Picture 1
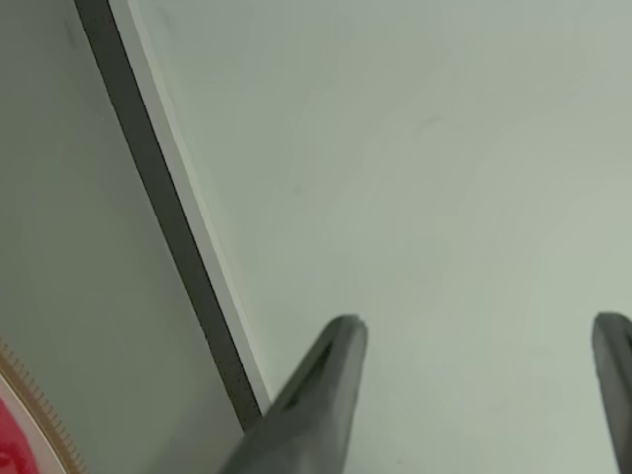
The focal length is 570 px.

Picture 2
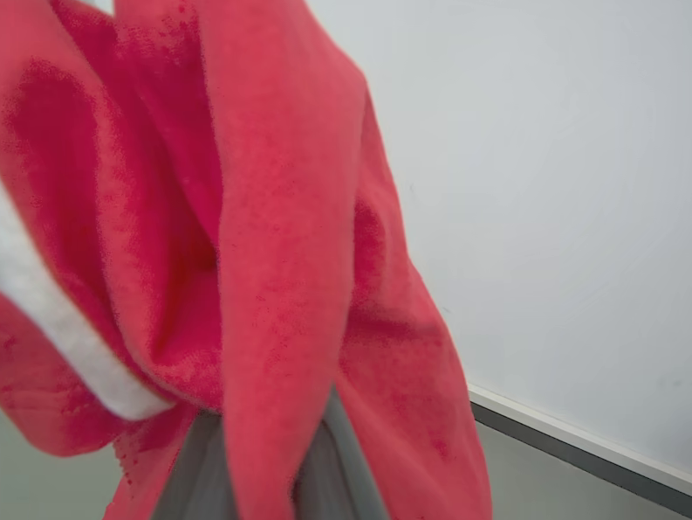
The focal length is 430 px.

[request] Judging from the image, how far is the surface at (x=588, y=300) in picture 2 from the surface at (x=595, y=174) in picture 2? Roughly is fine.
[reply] 0.13m
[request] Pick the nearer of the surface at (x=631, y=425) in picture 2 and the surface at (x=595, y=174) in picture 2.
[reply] the surface at (x=595, y=174) in picture 2
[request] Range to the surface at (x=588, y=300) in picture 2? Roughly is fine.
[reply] 0.48m
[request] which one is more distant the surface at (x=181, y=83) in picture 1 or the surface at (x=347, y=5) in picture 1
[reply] the surface at (x=181, y=83) in picture 1
